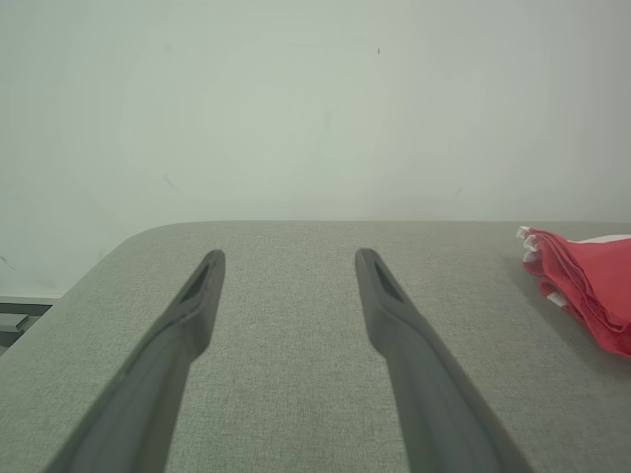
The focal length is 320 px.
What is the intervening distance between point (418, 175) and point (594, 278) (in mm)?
412

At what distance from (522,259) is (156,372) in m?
0.426

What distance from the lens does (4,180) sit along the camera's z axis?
635 mm

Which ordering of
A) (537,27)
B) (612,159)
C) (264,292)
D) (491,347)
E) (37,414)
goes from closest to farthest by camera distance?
(37,414) < (491,347) < (264,292) < (537,27) < (612,159)

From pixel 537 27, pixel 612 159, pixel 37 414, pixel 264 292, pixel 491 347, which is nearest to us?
pixel 37 414

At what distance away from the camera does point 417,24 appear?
0.551m

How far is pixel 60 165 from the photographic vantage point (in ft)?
2.055

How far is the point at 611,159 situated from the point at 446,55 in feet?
1.305

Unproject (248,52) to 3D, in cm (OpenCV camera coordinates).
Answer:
(-11.8, -32.6, 56.0)

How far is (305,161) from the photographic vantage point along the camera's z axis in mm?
636

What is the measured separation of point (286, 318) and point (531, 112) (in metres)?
0.610

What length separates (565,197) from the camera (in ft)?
2.236

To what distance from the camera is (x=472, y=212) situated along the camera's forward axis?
69.0 centimetres

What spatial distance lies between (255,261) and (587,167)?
0.687m

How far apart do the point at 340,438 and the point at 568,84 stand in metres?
0.711

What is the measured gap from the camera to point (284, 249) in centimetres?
40.6

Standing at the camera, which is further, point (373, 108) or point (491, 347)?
point (373, 108)

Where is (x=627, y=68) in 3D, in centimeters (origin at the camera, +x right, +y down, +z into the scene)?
(55.3, -29.8, 58.6)

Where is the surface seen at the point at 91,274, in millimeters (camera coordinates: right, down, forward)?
(-291, 49, 384)

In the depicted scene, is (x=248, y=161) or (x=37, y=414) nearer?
(x=37, y=414)

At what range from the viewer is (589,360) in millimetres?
255

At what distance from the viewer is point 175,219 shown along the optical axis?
67.6cm
